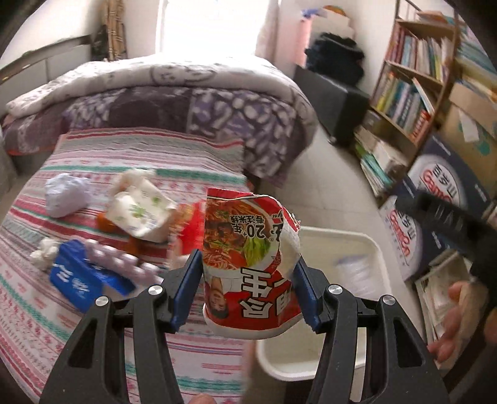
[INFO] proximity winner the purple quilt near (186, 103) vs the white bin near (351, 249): The white bin.
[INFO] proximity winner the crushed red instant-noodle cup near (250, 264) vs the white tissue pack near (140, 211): The crushed red instant-noodle cup.
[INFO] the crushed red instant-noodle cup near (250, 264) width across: 5.1 centimeters.
